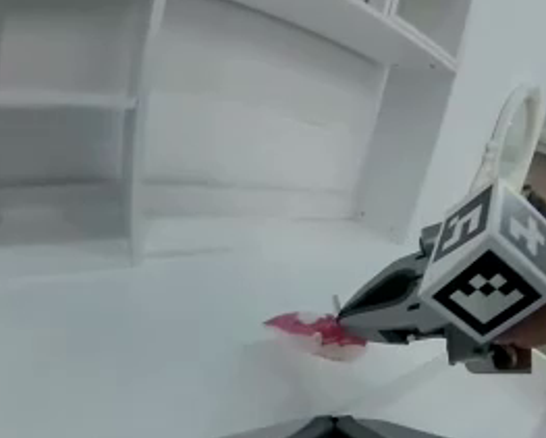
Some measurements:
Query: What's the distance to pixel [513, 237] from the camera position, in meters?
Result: I'd say 0.153 meters.
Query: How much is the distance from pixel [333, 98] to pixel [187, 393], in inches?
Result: Just about 32.2 inches.
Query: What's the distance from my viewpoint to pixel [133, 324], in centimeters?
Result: Roughly 36.8 centimeters from the viewpoint.
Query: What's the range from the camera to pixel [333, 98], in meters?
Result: About 0.866 meters.
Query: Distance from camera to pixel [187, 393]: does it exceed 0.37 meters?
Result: no
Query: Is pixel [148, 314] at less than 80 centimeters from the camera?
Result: yes
